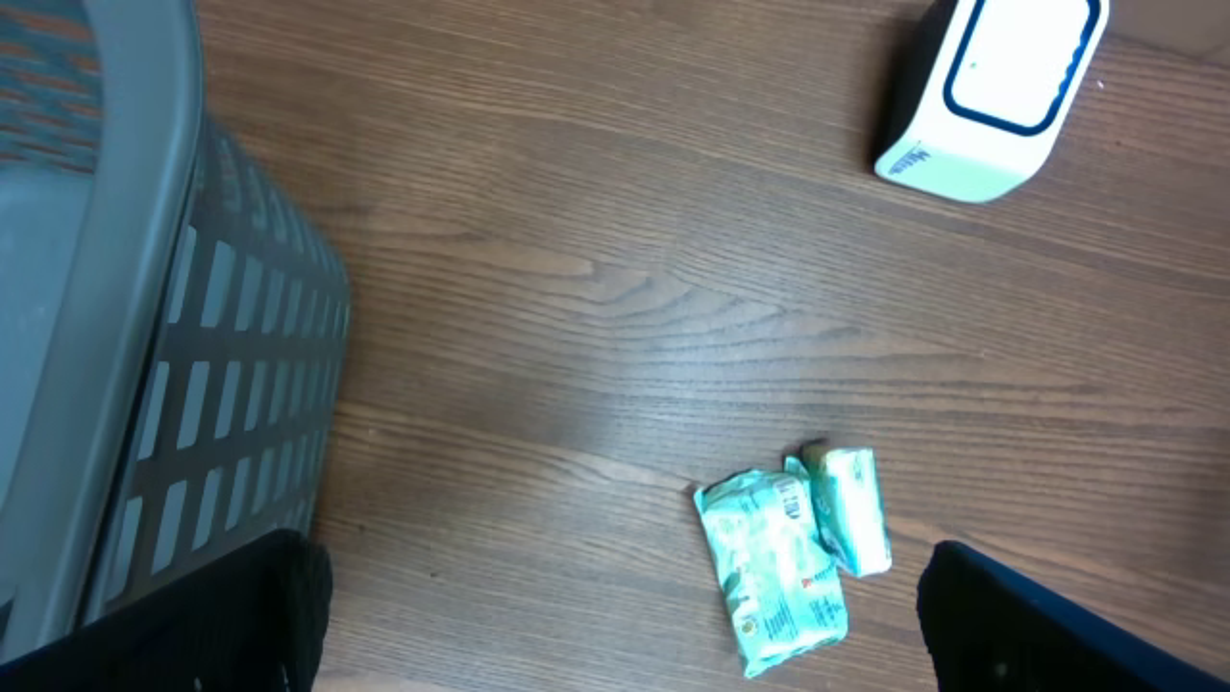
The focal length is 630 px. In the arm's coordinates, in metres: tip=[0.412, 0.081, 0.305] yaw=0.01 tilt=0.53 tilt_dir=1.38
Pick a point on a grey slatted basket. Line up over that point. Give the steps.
Grey slatted basket: pixel (216, 435)
Going straight down, the gripper lands at: (560, 428)
Gap right in the picture ≈ -0.117 m
Gap up in the picture ≈ 0.010 m
Picture right, in the arm's axes = (cos(yaw), sin(yaw)) = (cos(0.01), sin(0.01)) = (1.000, 0.010)
Picture up, in the arm's axes = (-sin(yaw), cos(yaw)) = (-0.010, 1.000)
Move = gap right * picture right + gap up * picture up = -0.117 * (1.000, 0.010) + 0.010 * (-0.010, 1.000) = (-0.117, 0.009) m
New position = tip + move = (0.412, 0.081) + (-0.117, 0.009) = (0.295, 0.090) m
Distance to move = sqrt((-0.117)^2 + 0.009^2) = 0.117 m
Already lined up (within 0.02 m)? 0.117 >= 0.02, so no
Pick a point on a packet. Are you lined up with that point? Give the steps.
Packet: pixel (779, 583)
Going straight down, the gripper lands at: (560, 428)
Gap right in the picture ≈ 0.136 m
Gap up in the picture ≈ -0.093 m
Picture right, in the arm's axes = (cos(yaw), sin(yaw)) = (cos(0.01), sin(0.01)) = (1.000, 0.010)
Picture up, in the arm's axes = (-sin(yaw), cos(yaw)) = (-0.010, 1.000)
Move = gap right * picture right + gap up * picture up = 0.136 * (1.000, 0.010) + (-0.093) * (-0.010, 1.000) = (0.137, -0.092) m
New position = tip + move = (0.412, 0.081) + (0.137, -0.092) = (0.549, -0.011) m
Distance to move = sqrt(0.137^2 + (-0.092)^2) = 0.165 m
Lined up (within 0.02 m)? 0.165 >= 0.02, so no
